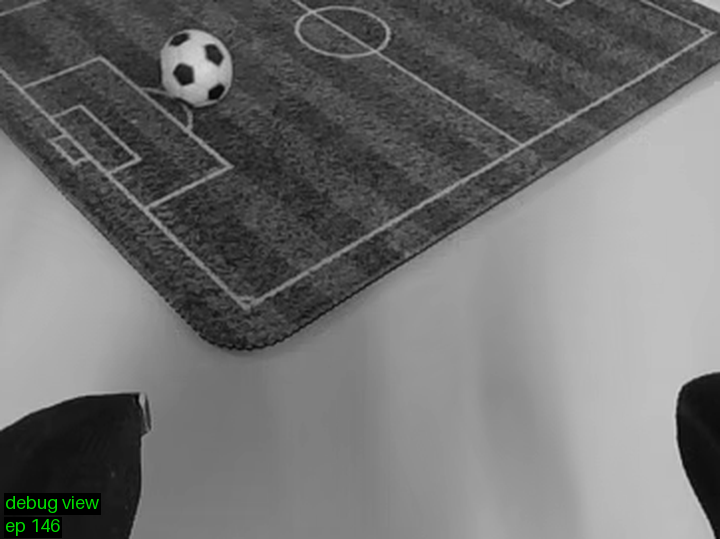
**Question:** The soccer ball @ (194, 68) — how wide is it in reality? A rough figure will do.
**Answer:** 2 centimeters

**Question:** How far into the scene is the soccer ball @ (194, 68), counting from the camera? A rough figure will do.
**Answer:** 25 centimeters

